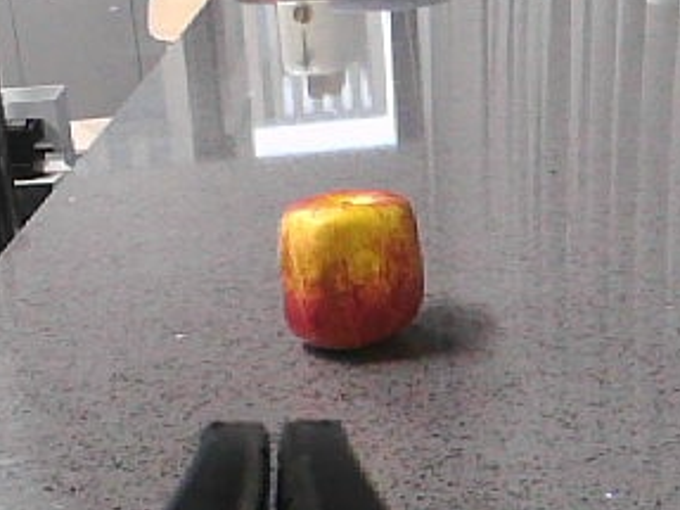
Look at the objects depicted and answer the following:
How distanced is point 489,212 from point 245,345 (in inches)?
9.23

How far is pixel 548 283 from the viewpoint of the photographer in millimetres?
592

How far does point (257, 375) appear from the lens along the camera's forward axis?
506 mm

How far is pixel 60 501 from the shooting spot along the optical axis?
0.412m

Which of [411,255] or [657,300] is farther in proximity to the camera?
[657,300]

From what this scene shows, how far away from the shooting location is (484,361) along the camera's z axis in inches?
19.80

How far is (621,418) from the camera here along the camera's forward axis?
44.5 centimetres

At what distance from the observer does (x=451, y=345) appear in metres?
0.522

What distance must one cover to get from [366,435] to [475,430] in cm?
4.1

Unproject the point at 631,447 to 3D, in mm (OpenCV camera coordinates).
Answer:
(103, 68, 425)

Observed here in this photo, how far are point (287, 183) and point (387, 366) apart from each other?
347mm

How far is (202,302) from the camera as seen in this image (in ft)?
1.972

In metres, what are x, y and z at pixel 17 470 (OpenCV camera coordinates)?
(-0.121, 0.081, 0.438)

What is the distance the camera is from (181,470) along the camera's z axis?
428 mm

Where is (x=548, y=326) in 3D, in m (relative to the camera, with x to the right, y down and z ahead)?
(0.094, 0.032, 0.538)

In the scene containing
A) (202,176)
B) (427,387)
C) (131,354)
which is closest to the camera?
(427,387)

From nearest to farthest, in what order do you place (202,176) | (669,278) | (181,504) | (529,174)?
(181,504) → (669,278) → (529,174) → (202,176)

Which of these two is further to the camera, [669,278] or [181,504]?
[669,278]

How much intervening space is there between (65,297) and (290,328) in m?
0.143

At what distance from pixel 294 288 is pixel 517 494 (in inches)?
6.04

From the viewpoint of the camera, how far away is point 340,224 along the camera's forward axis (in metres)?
0.499

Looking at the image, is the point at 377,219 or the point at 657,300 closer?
the point at 377,219

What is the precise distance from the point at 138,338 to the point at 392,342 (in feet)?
0.407
